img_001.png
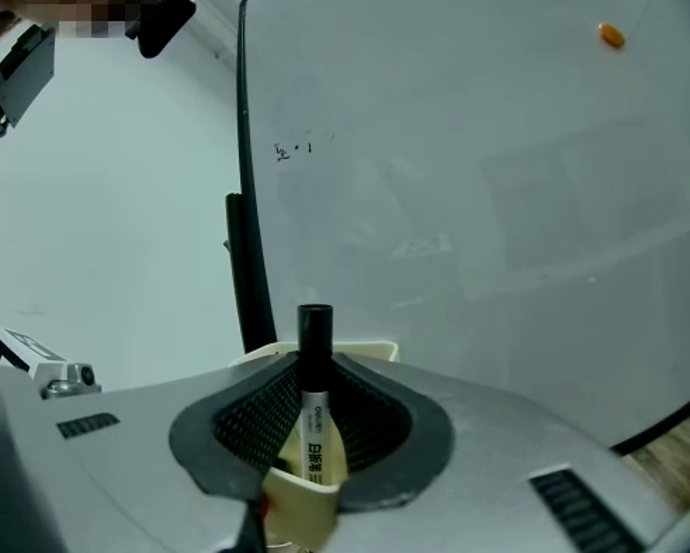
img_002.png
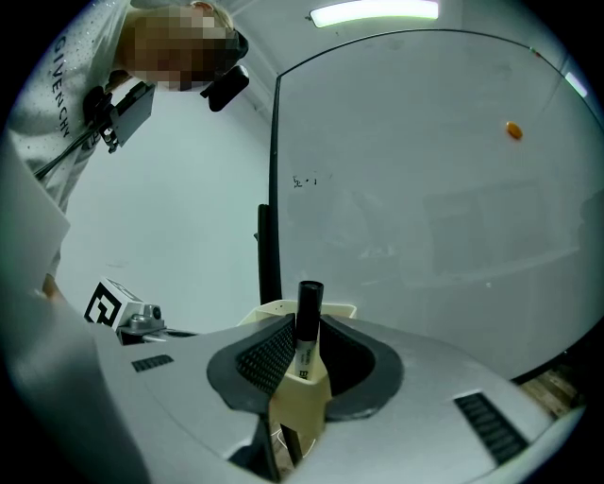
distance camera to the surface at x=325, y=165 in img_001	17 cm
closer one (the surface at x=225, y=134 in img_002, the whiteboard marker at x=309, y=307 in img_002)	the whiteboard marker at x=309, y=307 in img_002
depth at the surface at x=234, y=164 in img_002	140 cm
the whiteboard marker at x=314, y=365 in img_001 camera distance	10 cm
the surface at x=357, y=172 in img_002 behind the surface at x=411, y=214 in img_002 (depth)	4 cm
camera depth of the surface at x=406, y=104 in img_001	14 cm
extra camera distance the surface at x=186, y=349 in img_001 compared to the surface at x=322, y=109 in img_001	77 cm
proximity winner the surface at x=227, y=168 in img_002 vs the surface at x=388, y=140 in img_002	the surface at x=388, y=140 in img_002
